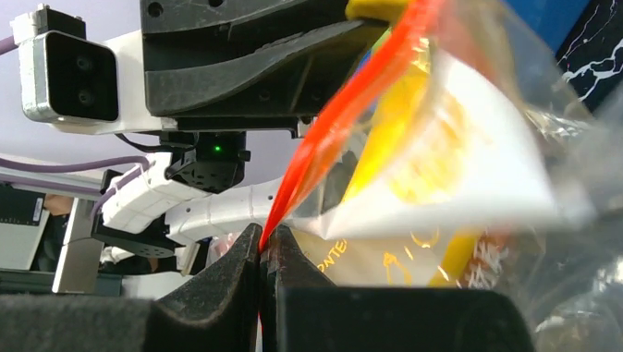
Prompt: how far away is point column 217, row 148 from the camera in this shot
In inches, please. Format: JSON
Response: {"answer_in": 13.0}

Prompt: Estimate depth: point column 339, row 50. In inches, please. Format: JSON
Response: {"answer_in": 7.0}

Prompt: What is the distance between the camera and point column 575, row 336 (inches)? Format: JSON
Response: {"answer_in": 11.2}

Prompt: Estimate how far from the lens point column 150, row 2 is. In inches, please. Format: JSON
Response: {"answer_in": 7.8}

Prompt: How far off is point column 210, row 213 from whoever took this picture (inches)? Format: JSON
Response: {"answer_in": 19.8}

